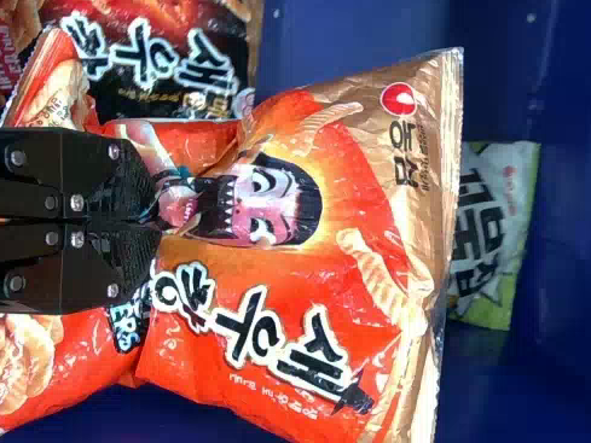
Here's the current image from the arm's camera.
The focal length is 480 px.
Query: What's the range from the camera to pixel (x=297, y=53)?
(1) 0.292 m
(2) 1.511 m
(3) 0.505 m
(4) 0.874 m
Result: (1) 0.292 m
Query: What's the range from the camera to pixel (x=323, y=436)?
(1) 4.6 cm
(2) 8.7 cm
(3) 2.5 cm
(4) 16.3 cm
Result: (4) 16.3 cm
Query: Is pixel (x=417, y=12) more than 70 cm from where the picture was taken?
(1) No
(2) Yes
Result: (1) No
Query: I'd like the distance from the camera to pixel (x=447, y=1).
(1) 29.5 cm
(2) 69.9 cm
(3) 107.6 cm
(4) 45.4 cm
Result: (1) 29.5 cm
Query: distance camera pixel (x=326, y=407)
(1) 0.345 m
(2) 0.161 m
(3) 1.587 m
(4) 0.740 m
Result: (2) 0.161 m
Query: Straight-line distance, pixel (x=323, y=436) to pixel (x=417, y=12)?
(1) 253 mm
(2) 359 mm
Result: (1) 253 mm
